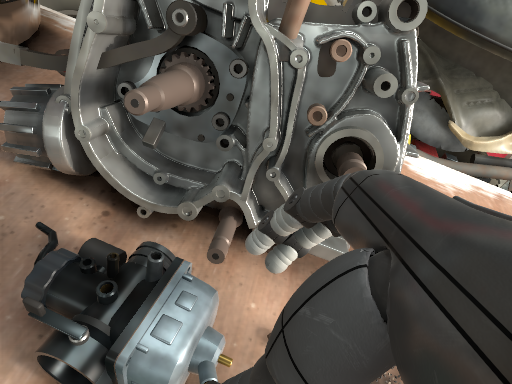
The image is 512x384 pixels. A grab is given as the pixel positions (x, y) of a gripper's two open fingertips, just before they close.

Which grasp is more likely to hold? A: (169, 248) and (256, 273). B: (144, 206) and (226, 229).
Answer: A

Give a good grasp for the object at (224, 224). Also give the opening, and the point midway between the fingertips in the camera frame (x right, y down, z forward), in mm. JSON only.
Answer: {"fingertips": [[194, 242], [241, 258]], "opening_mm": 34, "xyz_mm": [-26, 41, 246]}

